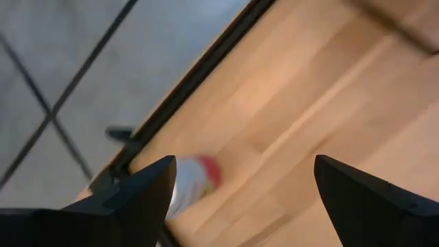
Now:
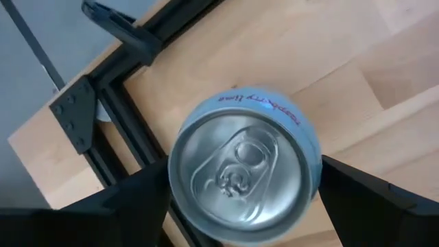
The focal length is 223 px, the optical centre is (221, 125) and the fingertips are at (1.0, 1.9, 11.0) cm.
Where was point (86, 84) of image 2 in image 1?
[107, 171]
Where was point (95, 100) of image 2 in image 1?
[112, 179]
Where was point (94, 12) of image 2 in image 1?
[110, 134]
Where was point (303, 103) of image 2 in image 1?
[223, 157]
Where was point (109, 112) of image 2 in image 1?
[119, 184]
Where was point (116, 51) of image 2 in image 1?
[121, 151]
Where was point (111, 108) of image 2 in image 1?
[120, 181]
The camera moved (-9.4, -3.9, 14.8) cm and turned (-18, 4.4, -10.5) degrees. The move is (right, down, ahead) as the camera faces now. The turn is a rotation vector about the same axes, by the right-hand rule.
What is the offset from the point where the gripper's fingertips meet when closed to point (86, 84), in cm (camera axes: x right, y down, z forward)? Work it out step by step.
In image 1: (107, 171)
Lens distortion: small
Corrected for the turn = (107, 171) rotated by (18, -4.4, 10.5) degrees = (84, 77)
Disparity in y = 77 - 84 = -7 px, too small to triangulate
Depth: about 22.1 cm
Right of the camera: about -13.6 cm
Down from the camera: about -4.1 cm
From the fingertips = (right, down, depth) - fingertips = (-13.6, -4.1, 22.1) - (1.0, 1.9, 11.0) = (-14.6, -6.0, 11.1) cm
Is that point where the fingertips would close? no
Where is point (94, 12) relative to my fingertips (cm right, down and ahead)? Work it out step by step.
In image 1: (110, 134)
Lens distortion: small, but there's too little parallax to triangulate reliably
Depth: about 18.0 cm
Right of the camera: about -10.4 cm
Down from the camera: about -9.3 cm
From the fingertips = (right, down, depth) - fingertips = (-10.4, -9.3, 18.0) - (1.0, 1.9, 11.0) = (-11.4, -11.2, 7.0) cm
Is that point where the fingertips would close? no
